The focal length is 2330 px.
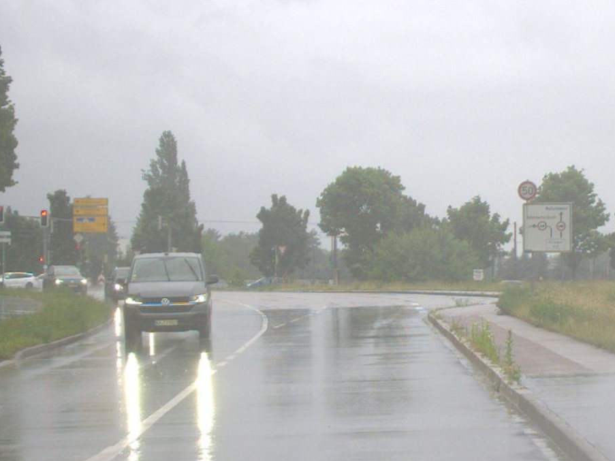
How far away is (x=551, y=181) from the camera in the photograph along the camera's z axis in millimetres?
71300

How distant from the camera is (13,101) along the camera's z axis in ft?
236

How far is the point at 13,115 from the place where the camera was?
72.2 metres

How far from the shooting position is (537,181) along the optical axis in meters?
71.0

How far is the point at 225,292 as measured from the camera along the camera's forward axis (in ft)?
170

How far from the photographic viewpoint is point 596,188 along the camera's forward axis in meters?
70.9

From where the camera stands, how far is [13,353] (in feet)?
138

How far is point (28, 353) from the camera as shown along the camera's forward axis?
41.7 m
